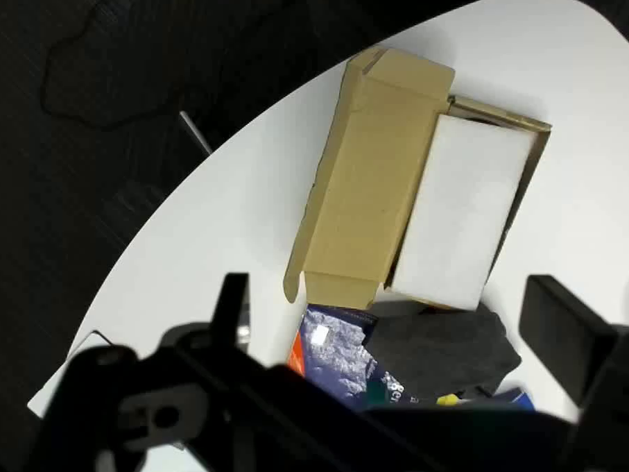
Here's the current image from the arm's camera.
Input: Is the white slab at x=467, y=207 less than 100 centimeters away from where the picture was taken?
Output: Yes.
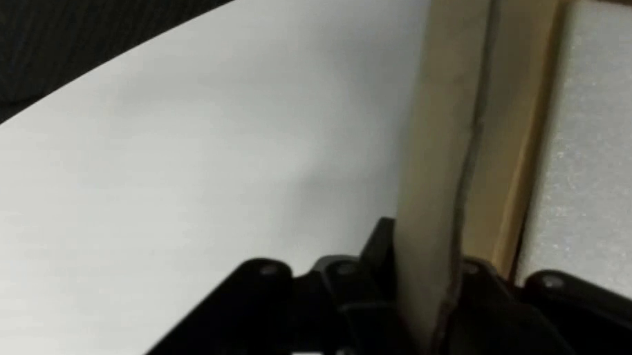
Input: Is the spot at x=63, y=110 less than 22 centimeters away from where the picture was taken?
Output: No.
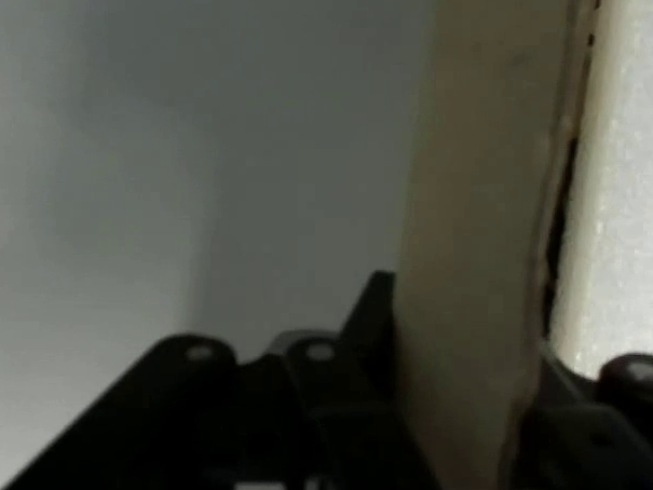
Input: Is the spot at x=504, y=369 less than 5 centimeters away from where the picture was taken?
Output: No.
